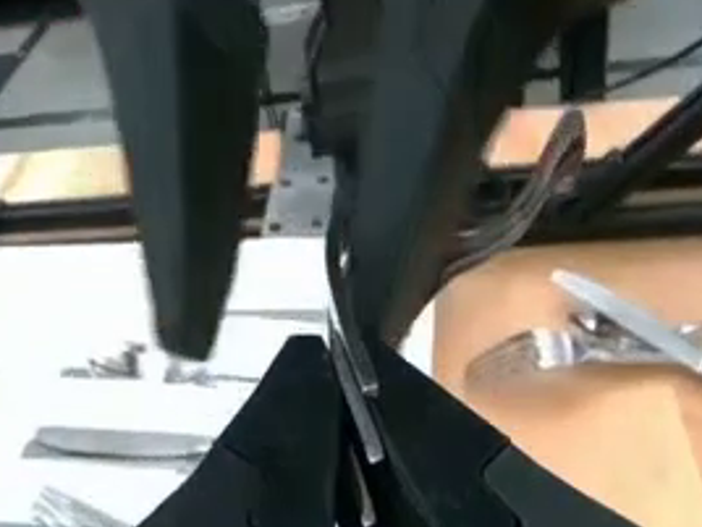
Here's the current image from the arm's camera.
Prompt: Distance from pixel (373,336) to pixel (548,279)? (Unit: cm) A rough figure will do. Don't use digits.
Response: Forty-nine centimetres

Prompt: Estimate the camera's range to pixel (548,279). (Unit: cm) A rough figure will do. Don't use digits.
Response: Fifty-eight centimetres

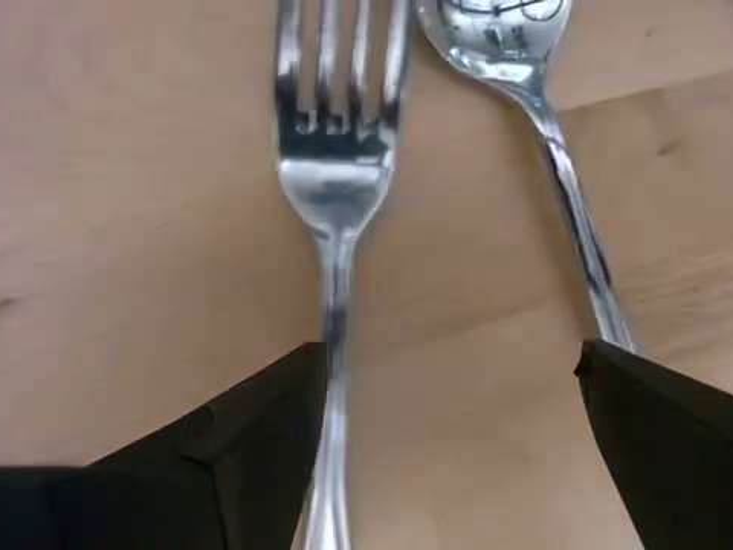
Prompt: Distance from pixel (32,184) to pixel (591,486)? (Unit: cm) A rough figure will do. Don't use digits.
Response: Sixteen centimetres

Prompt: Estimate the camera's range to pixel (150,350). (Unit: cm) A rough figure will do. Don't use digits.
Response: Eleven centimetres

